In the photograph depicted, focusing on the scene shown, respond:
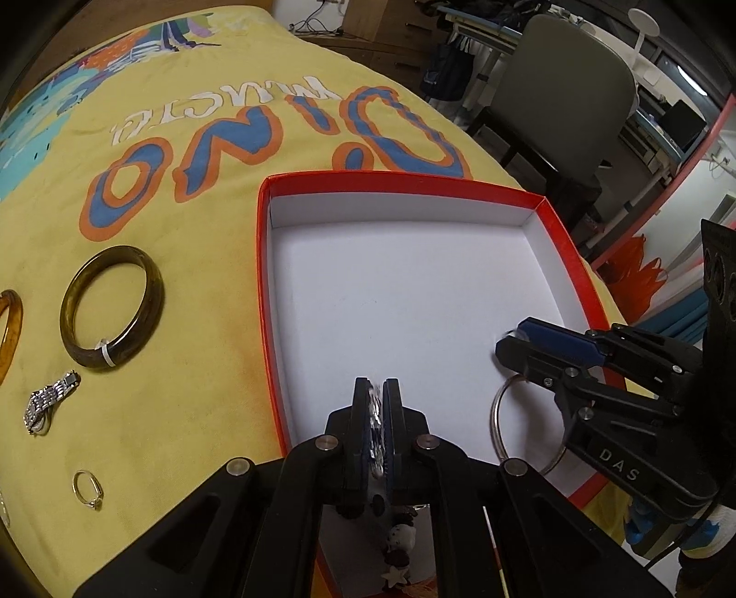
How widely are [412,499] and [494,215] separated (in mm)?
200

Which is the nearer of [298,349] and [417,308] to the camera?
[298,349]

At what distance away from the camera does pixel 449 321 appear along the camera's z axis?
0.526 ft

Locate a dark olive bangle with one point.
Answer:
[113,312]

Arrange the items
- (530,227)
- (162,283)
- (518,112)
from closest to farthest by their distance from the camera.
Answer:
(162,283) < (530,227) < (518,112)

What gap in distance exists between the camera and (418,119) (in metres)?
0.284

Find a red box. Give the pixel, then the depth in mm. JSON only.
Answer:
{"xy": [405, 176], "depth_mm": 149}

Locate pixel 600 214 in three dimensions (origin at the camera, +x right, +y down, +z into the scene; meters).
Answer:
(1.069, -0.467, 0.957)

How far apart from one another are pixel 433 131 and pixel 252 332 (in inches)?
11.56

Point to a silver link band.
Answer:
(47, 404)

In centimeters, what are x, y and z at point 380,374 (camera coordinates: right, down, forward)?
(0.3, 3.0, 13.7)

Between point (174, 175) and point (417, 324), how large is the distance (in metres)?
0.202

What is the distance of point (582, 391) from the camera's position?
95 mm

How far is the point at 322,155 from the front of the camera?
18.6cm

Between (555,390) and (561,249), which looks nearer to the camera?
(555,390)

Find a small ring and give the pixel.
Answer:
(87, 487)

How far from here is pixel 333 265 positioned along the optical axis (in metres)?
0.156

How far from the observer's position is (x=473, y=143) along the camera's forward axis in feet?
1.041

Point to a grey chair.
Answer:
(566, 77)

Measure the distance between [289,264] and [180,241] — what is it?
2.80 inches

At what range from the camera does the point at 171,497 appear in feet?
0.263

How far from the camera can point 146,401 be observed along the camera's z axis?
9.5 centimetres
